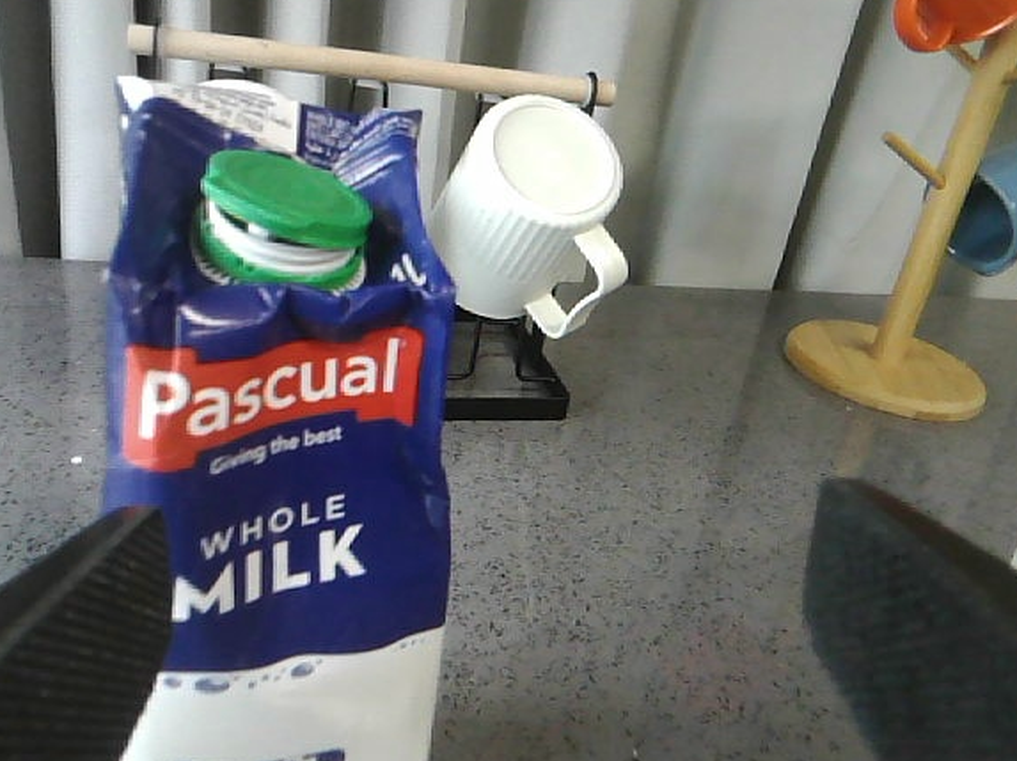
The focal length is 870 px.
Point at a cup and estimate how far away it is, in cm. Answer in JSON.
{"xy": [529, 194], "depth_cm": 40.0}
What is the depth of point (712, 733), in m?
0.306
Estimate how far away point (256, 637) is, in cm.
16.5
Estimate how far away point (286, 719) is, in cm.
17.7
